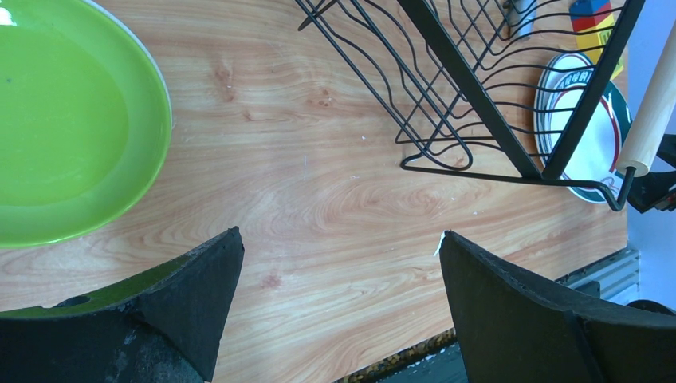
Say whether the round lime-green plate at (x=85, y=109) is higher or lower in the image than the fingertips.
In the image, the round lime-green plate at (x=85, y=109) appears higher than the fingertips.
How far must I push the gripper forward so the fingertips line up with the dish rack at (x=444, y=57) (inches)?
About 4.0in, forward only.
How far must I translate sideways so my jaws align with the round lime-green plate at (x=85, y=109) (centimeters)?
16.5cm left.
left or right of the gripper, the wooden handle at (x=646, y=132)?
That's right.
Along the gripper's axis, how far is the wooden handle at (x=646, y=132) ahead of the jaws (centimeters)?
9.8cm ahead.
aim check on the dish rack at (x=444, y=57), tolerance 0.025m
No.
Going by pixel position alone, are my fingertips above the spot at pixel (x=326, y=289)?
Yes.
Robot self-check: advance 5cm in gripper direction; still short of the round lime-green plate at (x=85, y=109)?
Yes.
